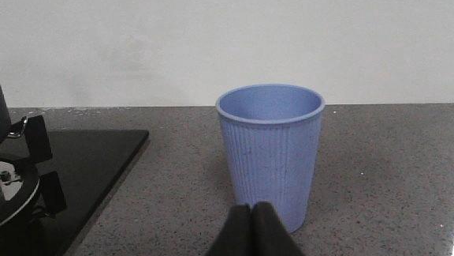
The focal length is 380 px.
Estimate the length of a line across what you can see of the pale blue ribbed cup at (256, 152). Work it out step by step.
True size ≈ 6.7 cm
Edges: (225, 148), (314, 162)
Size in the image = √((314 − 225)² + (162 − 148)²) = 90 px
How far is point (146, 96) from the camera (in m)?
0.574
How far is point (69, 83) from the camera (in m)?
0.571
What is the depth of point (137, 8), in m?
0.523
